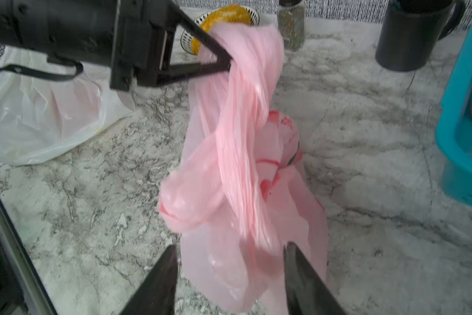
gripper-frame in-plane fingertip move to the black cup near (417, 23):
10.7 in to the right / 2.7 in up
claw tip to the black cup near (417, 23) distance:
16.2 in
